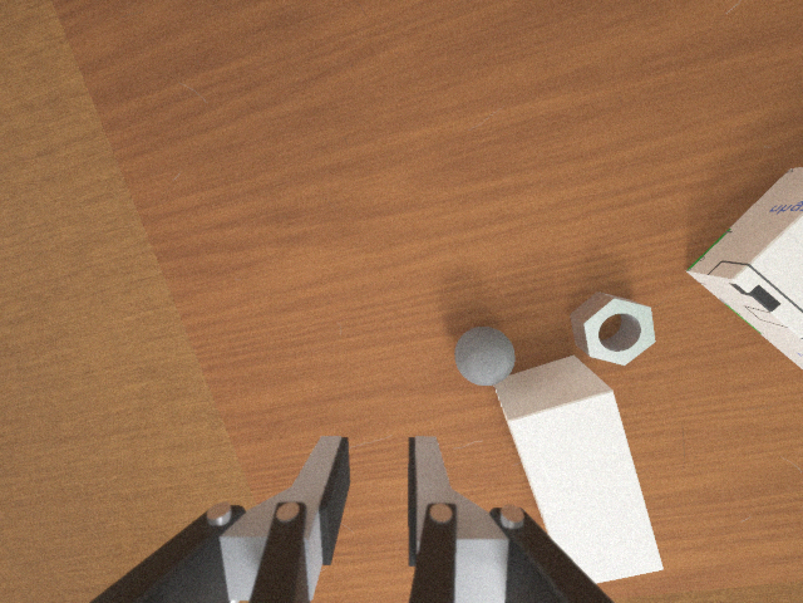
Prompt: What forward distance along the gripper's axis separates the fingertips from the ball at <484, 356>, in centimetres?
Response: Approx. 9.1 centimetres.

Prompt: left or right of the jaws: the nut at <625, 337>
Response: It's right for the nut at <625, 337>.

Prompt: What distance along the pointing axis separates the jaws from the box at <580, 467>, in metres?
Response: The box at <580, 467> is 0.077 metres ahead.

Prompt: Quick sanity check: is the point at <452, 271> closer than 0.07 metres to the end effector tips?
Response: no

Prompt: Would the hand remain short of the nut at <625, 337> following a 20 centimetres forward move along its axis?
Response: no

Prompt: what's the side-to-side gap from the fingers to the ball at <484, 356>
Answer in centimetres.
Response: About 5.4 centimetres right.

